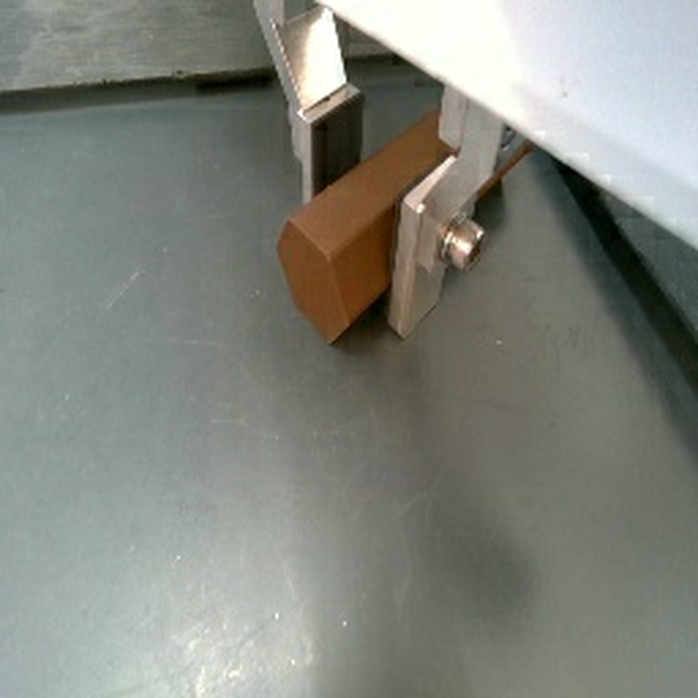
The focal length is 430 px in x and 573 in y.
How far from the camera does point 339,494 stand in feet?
0.377

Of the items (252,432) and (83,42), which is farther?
(83,42)

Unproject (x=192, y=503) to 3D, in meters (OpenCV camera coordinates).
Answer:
(-0.039, 0.030, 0.113)

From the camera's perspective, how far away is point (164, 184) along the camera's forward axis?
17.3 centimetres

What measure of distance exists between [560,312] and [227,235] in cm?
12.1

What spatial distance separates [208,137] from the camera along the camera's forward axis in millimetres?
189

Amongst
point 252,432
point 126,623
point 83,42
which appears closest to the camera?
point 126,623

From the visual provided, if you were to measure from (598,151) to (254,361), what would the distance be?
0.327 feet

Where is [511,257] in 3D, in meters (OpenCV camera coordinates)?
(0.063, -0.026, 0.158)

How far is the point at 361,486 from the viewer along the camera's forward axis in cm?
11.6

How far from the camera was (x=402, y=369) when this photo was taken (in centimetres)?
13.4

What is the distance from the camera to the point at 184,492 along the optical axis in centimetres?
11.4

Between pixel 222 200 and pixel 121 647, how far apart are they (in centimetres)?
12.0

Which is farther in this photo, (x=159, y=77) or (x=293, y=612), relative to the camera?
(x=159, y=77)

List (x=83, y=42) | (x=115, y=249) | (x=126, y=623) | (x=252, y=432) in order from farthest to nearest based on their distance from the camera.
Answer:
(x=83, y=42) → (x=115, y=249) → (x=252, y=432) → (x=126, y=623)

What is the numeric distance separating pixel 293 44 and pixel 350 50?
0.312 ft

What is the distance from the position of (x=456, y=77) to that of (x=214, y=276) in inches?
3.94

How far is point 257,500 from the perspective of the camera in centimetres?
11.4

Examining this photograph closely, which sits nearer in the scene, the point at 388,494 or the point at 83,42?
the point at 388,494

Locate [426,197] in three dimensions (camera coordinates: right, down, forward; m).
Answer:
(0.023, -0.030, 0.112)

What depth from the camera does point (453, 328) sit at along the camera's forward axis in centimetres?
14.2

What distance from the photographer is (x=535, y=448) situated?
4.82 inches
